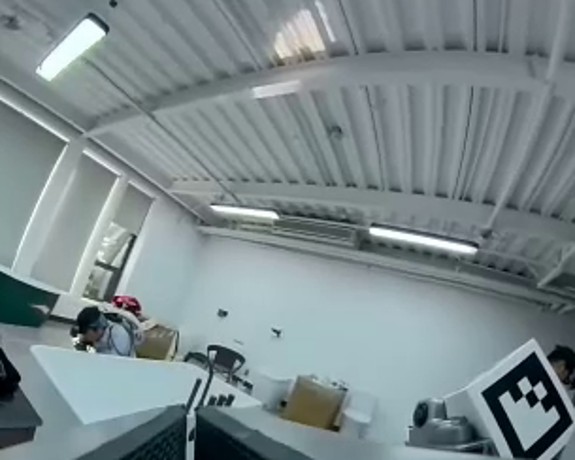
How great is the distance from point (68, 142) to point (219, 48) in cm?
286.8

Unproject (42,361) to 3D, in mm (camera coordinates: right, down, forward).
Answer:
(-1120, 613, 909)

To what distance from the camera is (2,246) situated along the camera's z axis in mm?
2541

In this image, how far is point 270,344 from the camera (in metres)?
4.71

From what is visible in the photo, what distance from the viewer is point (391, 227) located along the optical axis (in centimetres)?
350.1

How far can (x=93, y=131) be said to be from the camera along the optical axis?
3239 millimetres

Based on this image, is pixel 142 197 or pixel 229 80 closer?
pixel 229 80

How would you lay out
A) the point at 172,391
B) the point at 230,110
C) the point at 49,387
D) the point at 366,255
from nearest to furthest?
1. the point at 49,387
2. the point at 172,391
3. the point at 230,110
4. the point at 366,255

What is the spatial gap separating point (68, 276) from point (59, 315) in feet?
2.19

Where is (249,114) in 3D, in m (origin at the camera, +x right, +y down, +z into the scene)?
(-0.329, -1.156, 2.787)

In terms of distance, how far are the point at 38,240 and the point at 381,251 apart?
17.440 ft

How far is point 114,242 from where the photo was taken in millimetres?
4318

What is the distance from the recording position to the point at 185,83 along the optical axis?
2.51 m

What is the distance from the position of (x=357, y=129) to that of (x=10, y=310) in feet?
13.76

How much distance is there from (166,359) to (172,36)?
11.371 feet

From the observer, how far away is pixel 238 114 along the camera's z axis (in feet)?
9.20

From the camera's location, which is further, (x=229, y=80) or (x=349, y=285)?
(x=349, y=285)

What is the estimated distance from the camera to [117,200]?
163.85 inches

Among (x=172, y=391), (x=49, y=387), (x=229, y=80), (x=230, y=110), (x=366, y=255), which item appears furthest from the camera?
(x=366, y=255)

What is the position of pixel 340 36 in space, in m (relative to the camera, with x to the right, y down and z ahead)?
(0.413, -1.278, 1.827)

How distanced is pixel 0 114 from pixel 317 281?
5394mm

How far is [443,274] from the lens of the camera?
408.6 centimetres

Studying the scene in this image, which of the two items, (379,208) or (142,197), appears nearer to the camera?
(379,208)
